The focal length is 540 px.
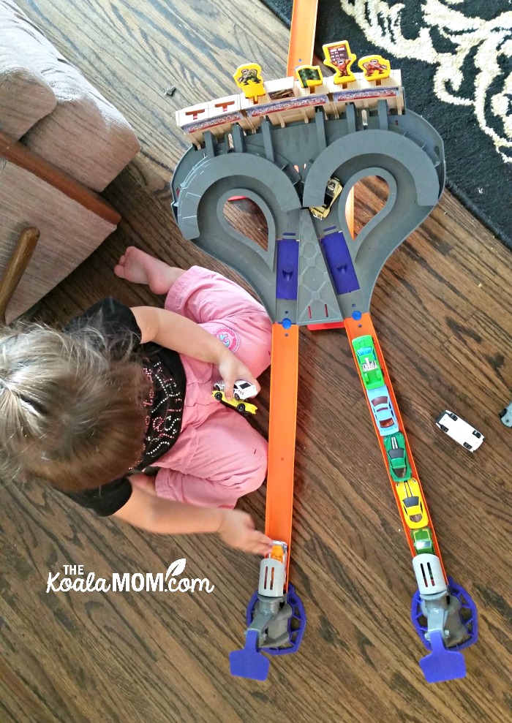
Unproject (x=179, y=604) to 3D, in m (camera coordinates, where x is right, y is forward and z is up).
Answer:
(-0.13, 0.95, -0.43)

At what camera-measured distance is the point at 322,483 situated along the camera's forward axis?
3.05ft

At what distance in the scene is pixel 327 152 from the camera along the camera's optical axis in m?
0.80

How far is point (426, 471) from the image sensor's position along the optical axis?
0.90 meters

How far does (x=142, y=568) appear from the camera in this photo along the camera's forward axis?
3.16 ft

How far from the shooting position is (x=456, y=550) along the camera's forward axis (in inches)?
34.9

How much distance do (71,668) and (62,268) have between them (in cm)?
71

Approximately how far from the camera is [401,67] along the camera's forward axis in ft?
2.99

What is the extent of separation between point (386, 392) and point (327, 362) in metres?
0.12

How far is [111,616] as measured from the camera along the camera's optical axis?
0.96 meters

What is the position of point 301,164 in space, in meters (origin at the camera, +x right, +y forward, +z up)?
(0.07, 0.84, 0.30)

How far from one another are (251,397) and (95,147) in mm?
476

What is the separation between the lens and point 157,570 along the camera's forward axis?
37.9 inches

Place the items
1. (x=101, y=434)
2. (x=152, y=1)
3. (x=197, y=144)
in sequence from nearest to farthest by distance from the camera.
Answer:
(x=101, y=434), (x=197, y=144), (x=152, y=1)

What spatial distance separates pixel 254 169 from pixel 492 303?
45cm

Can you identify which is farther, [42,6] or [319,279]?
[42,6]

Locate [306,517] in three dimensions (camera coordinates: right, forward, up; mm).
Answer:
(87, 931, -269)

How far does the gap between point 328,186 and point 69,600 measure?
84cm

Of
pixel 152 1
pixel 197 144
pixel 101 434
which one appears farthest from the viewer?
pixel 152 1

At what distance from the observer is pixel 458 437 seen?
2.89 feet

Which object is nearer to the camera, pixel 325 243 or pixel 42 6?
pixel 325 243

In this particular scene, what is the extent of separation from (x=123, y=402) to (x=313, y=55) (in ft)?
2.32
